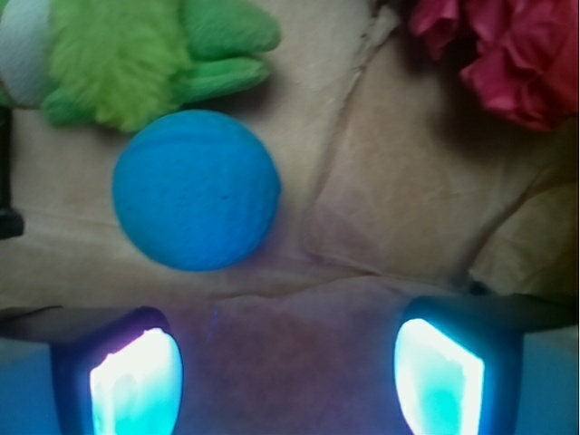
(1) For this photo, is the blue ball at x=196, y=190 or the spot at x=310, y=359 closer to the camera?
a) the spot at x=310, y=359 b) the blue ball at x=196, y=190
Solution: b)
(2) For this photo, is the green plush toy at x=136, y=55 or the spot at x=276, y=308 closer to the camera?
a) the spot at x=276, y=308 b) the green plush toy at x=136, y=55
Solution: b)
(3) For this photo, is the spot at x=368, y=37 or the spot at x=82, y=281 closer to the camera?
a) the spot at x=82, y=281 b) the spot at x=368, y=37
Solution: b)
